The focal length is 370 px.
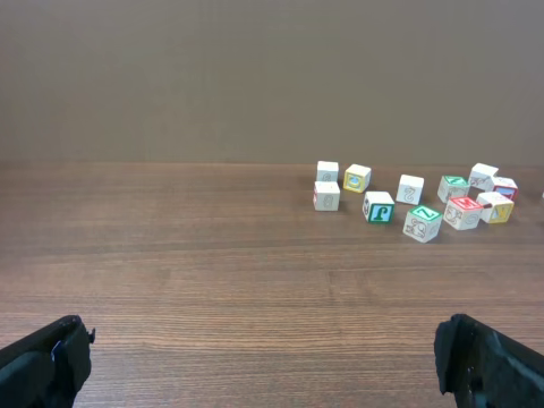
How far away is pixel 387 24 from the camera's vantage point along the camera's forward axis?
529mm

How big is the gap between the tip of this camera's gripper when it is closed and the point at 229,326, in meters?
0.23

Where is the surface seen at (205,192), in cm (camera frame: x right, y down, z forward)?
(-9.5, -1.7, 52.7)

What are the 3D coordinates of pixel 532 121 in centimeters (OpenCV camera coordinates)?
(43.0, -13.6, 60.6)

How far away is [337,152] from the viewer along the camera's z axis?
0.62m

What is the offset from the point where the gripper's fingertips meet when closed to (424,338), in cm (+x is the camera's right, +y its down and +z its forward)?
(13.0, 7.9, 21.3)

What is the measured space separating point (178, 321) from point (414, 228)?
0.934ft

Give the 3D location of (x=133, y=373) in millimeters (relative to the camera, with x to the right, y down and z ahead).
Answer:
(-103, 126, 270)

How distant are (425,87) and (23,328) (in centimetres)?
59.7

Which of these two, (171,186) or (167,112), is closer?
(171,186)

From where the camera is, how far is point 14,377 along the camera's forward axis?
0.226 ft

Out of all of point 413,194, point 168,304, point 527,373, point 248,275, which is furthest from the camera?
point 413,194

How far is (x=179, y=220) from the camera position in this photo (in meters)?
0.46

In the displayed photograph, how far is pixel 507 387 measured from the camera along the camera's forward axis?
0.237ft

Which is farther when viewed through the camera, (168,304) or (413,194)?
(413,194)

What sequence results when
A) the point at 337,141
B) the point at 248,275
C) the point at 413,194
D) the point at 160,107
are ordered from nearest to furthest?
the point at 248,275 < the point at 413,194 < the point at 160,107 < the point at 337,141

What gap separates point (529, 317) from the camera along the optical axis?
33.1 centimetres

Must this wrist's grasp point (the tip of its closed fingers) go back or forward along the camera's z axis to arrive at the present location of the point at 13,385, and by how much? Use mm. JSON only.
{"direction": "back", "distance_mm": 27}

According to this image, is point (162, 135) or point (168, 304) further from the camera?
point (162, 135)

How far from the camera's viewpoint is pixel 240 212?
47.9 centimetres

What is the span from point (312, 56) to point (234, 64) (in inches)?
4.61

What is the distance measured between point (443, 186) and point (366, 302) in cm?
25.9

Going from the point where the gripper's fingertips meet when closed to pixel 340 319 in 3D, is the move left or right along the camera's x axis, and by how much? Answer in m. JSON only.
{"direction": "right", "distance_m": 0.062}

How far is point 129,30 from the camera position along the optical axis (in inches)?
20.55

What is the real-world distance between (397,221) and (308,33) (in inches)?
11.65

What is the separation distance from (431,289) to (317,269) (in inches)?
4.41

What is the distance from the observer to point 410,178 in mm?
513
